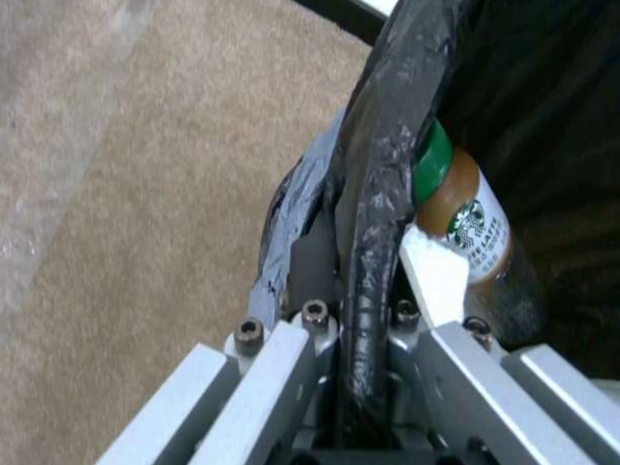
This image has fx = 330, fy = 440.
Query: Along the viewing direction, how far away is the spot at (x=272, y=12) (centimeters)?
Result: 57.9
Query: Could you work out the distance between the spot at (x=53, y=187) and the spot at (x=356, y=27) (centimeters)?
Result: 51.5
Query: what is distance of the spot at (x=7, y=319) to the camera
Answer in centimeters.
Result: 34.0
